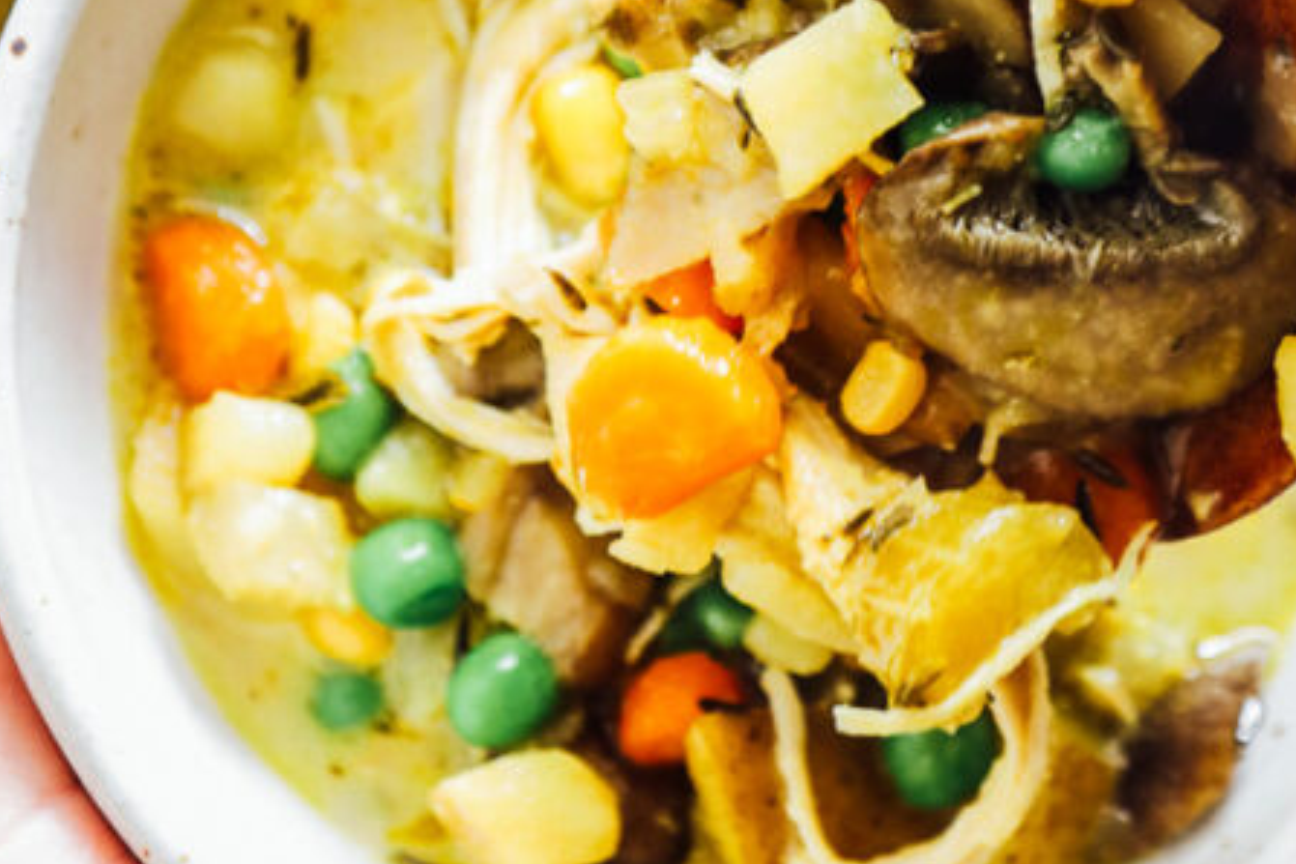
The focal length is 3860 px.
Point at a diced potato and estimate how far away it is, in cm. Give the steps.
Position in the image: (830, 91)
Endpoints: (772, 160), (891, 13)
Size in pixels = √((891 − 772)² + (160 − 13)²) = 189 px
Physical size ≈ 1.5 cm
Distance = focal length × physical size ÷ size in pixels = 3860 × 1.5 ÷ 189 = 30.6 cm
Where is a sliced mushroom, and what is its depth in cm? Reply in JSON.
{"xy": [1088, 276], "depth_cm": 31.3}
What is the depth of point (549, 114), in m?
0.355
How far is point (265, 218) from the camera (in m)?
0.360
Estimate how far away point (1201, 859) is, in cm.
34.8
